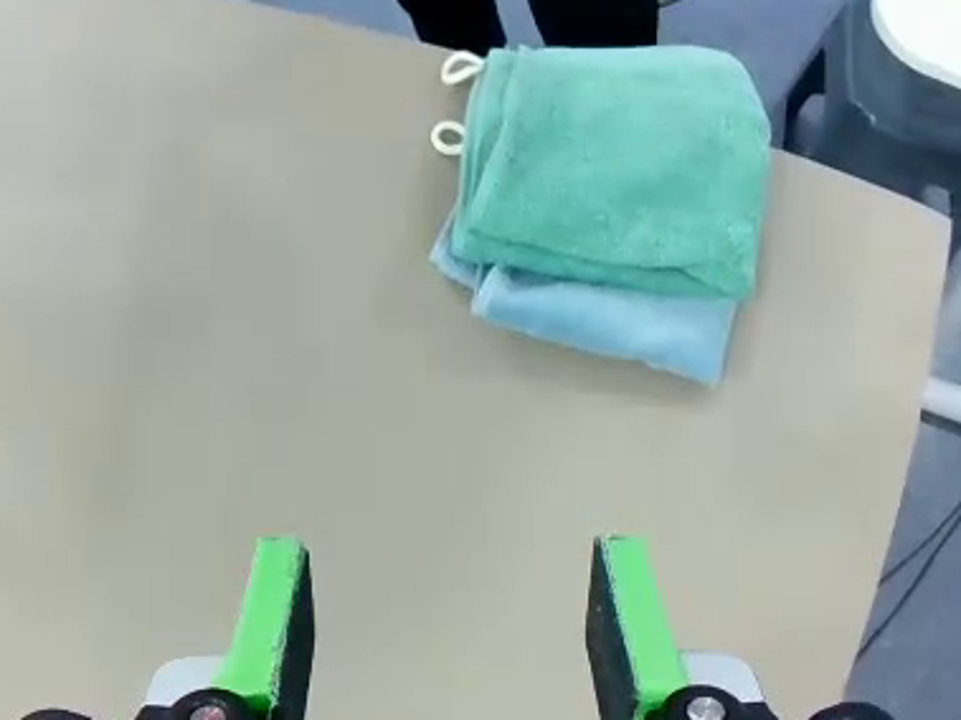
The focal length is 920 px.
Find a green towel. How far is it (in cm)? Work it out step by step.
Location: (612, 160)
Edges: (466, 143), (765, 182)
Span in the image = √((765 - 466)² + (182 - 143)²) = 302 px
Actual span ≈ 18.3 cm
Distance from the camera = focal length · actual span / span in the image = 920 · 18.3 / 302 = 55.7 cm
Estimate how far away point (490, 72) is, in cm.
55.8
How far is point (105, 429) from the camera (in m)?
0.55
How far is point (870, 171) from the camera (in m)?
1.16
